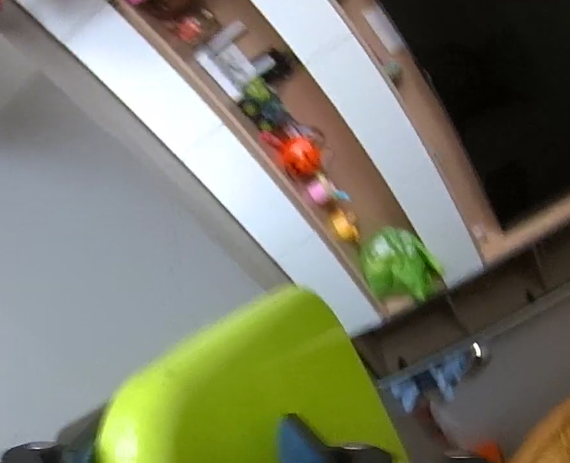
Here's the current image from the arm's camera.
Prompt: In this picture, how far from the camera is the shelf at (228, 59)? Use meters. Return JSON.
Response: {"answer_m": 1.70}

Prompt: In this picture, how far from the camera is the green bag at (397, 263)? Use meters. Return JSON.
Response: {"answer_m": 1.98}

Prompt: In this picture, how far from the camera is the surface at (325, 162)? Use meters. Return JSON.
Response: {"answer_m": 1.99}

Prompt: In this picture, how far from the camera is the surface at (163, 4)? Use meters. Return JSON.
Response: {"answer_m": 1.47}

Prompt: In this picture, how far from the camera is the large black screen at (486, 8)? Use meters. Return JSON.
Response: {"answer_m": 1.47}

